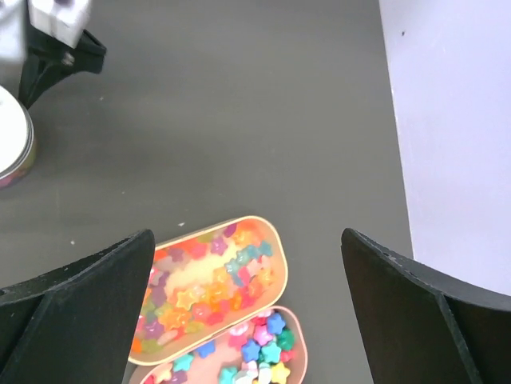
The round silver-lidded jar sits 203 mm from the gripper's fingertips.
